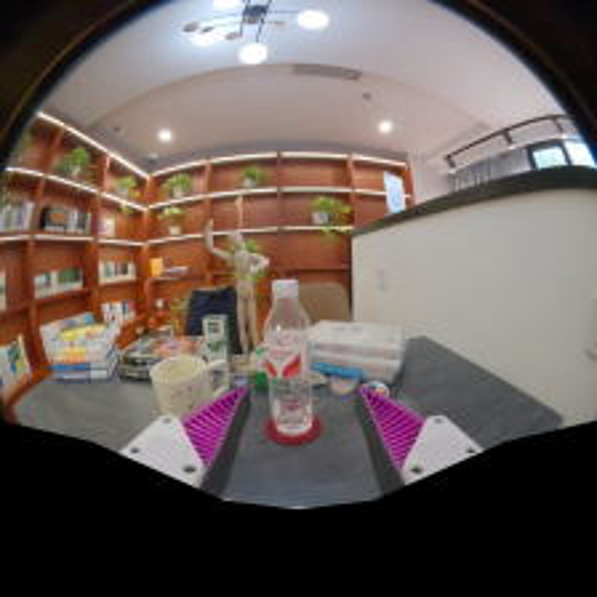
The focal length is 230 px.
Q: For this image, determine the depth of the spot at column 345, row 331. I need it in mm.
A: 550 mm
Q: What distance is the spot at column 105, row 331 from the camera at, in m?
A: 0.484 m
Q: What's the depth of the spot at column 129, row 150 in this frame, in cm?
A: 155.1 cm
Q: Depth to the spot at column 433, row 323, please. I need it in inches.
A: 25.4 in
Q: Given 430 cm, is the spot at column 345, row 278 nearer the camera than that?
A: Yep
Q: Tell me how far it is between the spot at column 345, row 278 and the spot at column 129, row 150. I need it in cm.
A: 288.5 cm
